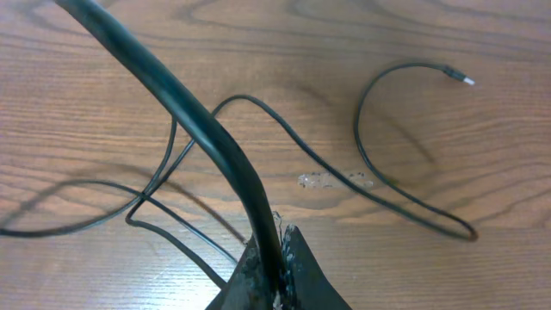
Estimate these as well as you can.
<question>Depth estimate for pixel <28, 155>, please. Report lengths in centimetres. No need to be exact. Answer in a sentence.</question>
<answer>Looking through the camera, pixel <28, 155> is about 32 cm away.</answer>
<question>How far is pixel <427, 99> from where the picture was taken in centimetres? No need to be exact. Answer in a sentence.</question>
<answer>Seen from the camera, pixel <427, 99> lies at a depth of 32 cm.</answer>
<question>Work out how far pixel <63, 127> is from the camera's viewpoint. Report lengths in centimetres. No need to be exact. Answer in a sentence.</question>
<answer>From the lens, pixel <63, 127> is about 32 cm away.</answer>
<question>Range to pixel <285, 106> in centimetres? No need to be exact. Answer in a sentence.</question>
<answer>The camera sees pixel <285, 106> at a depth of 32 cm.</answer>
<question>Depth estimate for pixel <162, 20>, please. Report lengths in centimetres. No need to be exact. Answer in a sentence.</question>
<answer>The estimated depth of pixel <162, 20> from the camera is 34 cm.</answer>
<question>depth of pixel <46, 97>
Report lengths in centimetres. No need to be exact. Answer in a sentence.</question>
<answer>From where the picture was taken, pixel <46, 97> is about 33 cm away.</answer>
